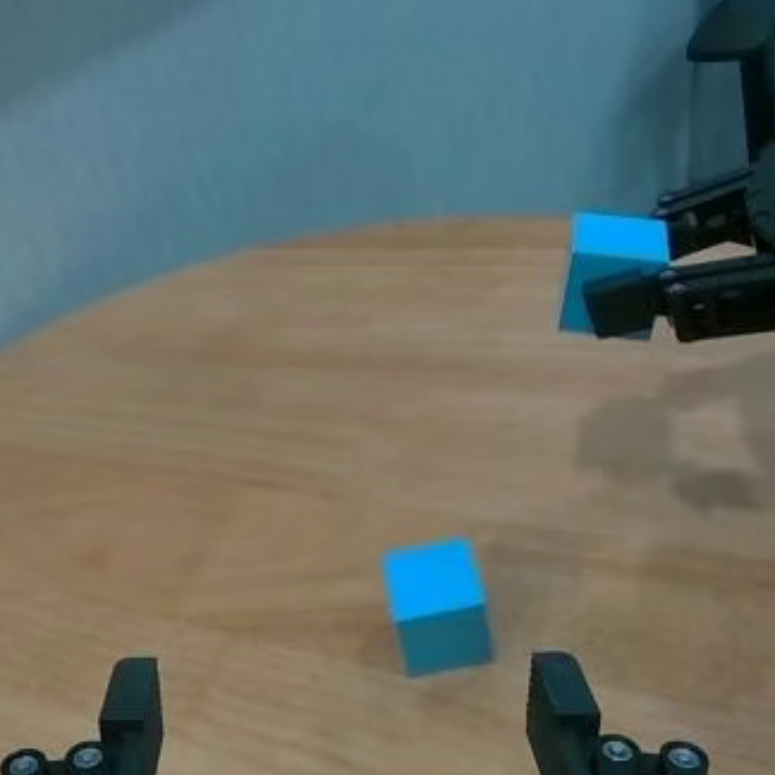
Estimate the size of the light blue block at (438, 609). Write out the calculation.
Physical size ≈ 4.2 cm
Edge pixels: (426, 543), (449, 668)
Apparent size = √((449 − 426)² + (668 − 543)²) = 127 px
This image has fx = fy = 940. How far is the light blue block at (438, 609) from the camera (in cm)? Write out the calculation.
Depth = focal length × physical size / apparent size = 940 × 4.2 / 127 = 31.1 cm
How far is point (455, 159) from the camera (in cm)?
89.4
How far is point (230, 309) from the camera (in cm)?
53.2
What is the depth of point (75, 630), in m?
0.372
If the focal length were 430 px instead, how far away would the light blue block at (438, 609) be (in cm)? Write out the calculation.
Depth = focal length × physical size / apparent size = 430 × 4.2 / 127 = 14.2 cm
